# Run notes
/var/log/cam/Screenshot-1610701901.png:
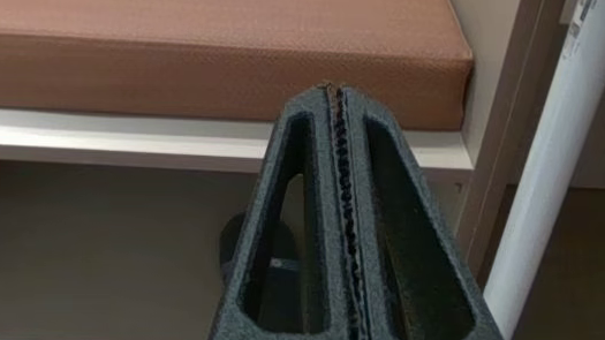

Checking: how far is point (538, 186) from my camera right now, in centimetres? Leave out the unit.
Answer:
62.1
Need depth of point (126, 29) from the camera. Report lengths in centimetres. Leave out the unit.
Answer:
67.7
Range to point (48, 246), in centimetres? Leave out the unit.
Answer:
104.5
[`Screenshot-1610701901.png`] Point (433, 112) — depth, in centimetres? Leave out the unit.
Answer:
73.3
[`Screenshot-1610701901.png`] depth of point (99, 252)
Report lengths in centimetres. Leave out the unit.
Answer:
104.4
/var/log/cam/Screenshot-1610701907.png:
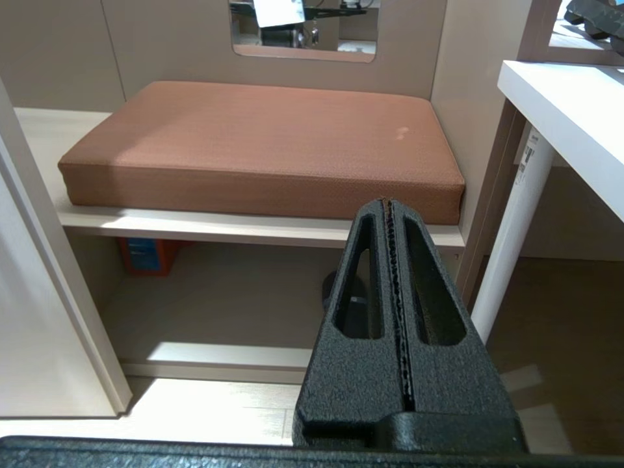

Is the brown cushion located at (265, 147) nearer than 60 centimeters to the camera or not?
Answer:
No.
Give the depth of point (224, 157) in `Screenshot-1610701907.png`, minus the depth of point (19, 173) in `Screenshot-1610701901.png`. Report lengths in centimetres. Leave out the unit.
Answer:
-42.7
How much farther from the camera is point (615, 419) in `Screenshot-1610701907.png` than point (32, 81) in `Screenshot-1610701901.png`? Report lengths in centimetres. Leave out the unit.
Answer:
17.0
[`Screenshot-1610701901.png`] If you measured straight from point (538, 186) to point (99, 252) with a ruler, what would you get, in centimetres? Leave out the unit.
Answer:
64.8
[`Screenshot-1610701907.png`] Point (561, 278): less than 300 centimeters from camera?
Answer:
Yes.
